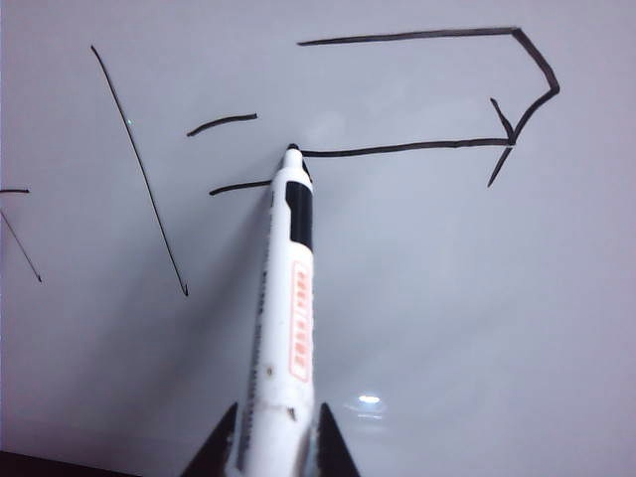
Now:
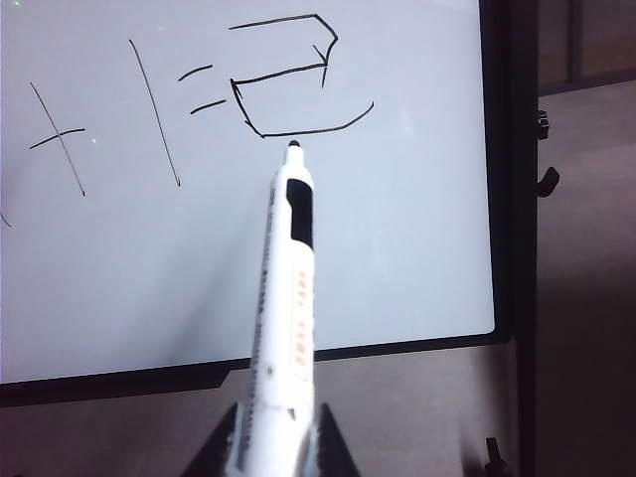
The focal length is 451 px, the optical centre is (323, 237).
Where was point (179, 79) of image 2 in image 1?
[190, 134]
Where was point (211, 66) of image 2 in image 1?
[254, 115]
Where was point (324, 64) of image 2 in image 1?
[507, 140]
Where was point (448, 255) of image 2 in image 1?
out of view
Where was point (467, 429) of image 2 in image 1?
out of view
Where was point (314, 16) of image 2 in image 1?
[512, 32]
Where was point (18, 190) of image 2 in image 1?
out of view
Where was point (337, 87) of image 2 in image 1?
[523, 190]
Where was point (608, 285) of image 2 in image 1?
out of view
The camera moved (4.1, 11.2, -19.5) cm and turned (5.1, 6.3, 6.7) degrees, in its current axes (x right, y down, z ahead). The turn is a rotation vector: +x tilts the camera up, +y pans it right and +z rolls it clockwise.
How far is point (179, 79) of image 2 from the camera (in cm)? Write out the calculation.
Match in image 1: (190, 134)
Lens distortion: small
Corrected for the turn = (190, 134) rotated by (-5.1, -6.3, -6.7) degrees = (127, 192)
Parallax in y = 192 - 79 = 113 px
Pixels from centre = 192 - 237 = -45 px
Depth = (focal length × move down - pixels from centre × move ahead) / parallax = (451 × 11.2 - (-45) × (-19.5)) / 113 = (5051.2 - 877.5) / 113 = 4173.7 / 113 = 36.9 cm
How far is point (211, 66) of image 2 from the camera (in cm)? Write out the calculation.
Match in image 1: (254, 115)
Lens distortion: small
Corrected for the turn = (254, 115) rotated by (-5.1, -6.3, -6.7) degrees = (192, 166)
Parallax in y = 166 - 66 = 100 px
Pixels from centre = 166 - 237 = -71 px
Depth = (focal length × move down - pixels from centre × move ahead) / parallax = (451 × 11.2 - (-71) × (-19.5)) / 100 = (5051.2 - 1384.5) / 100 = 3666.7 / 100 = 36.7 cm
